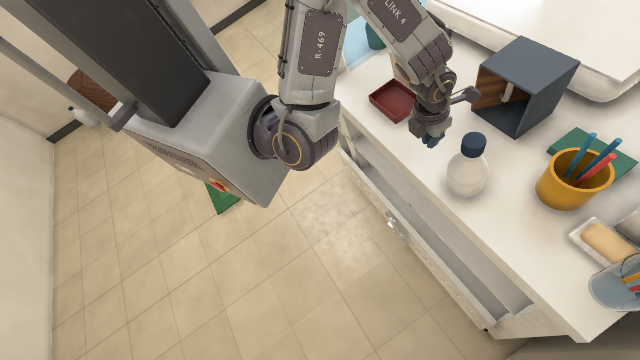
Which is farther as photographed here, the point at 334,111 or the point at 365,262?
the point at 365,262

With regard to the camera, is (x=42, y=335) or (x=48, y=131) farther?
(x=48, y=131)

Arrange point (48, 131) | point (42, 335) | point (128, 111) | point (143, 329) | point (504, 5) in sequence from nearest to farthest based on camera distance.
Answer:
point (128, 111) → point (504, 5) → point (143, 329) → point (42, 335) → point (48, 131)

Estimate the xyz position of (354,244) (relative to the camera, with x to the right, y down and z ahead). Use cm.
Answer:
(18.9, 35.3, 159.0)

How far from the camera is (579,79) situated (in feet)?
2.24

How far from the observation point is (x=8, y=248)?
2.00 m

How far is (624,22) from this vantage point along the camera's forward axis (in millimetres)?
691

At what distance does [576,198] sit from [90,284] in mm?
2630

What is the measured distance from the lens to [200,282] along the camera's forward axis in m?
1.76

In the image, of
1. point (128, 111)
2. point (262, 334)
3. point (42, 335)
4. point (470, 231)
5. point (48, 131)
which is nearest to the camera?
point (128, 111)

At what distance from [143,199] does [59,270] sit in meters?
0.78

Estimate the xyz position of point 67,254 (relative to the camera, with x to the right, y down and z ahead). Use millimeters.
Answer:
(-1929, 569, 2218)

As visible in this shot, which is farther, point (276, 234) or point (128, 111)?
point (276, 234)

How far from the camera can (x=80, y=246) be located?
2.22m

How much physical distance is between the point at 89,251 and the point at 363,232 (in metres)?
2.05

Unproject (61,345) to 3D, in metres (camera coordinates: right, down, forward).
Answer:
(-1.641, 1.051, 1.843)

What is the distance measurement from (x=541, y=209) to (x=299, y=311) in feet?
4.02

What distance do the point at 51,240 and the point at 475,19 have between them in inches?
124.04

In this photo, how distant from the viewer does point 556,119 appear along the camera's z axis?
714mm

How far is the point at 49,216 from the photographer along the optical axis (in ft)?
8.06

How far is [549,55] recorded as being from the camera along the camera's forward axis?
620mm

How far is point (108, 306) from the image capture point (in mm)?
1878

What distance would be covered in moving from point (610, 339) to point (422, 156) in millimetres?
594
